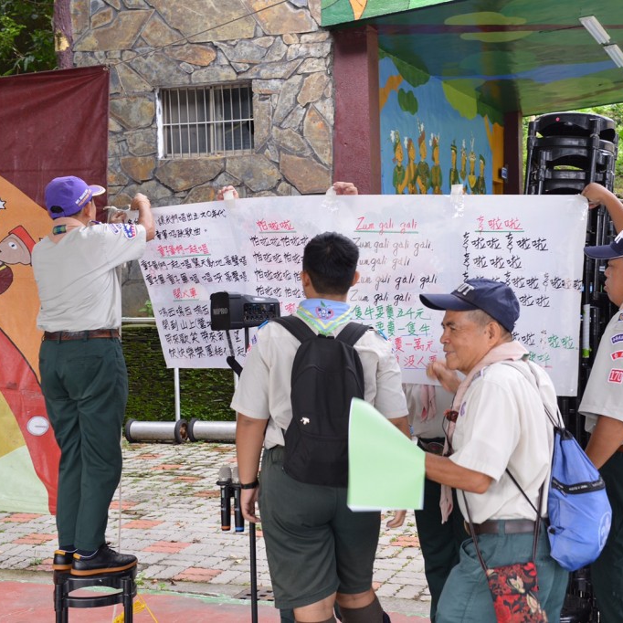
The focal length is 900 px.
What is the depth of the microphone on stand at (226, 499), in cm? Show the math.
Endpoints: (223, 466), (229, 530)
Actual size ≈ 28.7 cm
Apparent size = √((229 − 223)² + (530 − 466)²) = 64 px
Depth = focal length × actual size ÷ apparent size = 900 × 28.7 ÷ 64 = 403.6 cm
